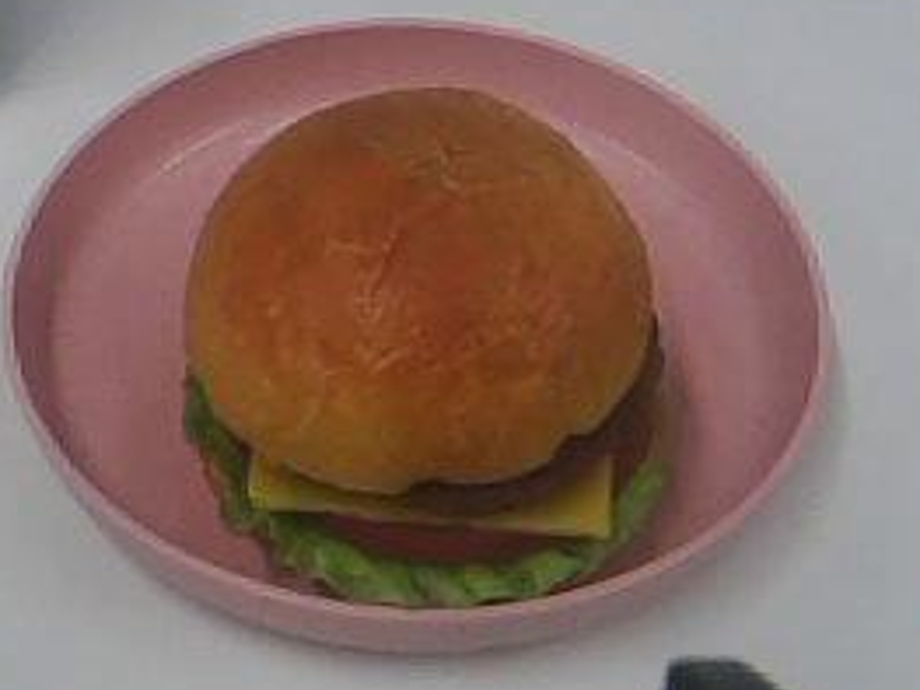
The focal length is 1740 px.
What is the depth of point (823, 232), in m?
0.496
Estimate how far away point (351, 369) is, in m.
0.352
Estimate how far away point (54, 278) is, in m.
0.468
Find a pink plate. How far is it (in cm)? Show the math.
Pixel: (96, 271)
Edges: (11, 355), (825, 318)
Size in pixels = sqrt((825 - 11)^2 + (355 - 318)^2) = 815 px
Actual size: about 20.4 cm
Depth = focal length * actual size / size in pixels = 1740 * 20.4 / 815 = 43.6 cm
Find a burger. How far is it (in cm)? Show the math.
Pixel: (432, 411)
Edges: (428, 89), (428, 604)
Size in pixels = 604 - 89 = 515 px
Actual size: about 11.3 cm
Depth = focal length * actual size / size in pixels = 1740 * 11.3 / 515 = 38.2 cm
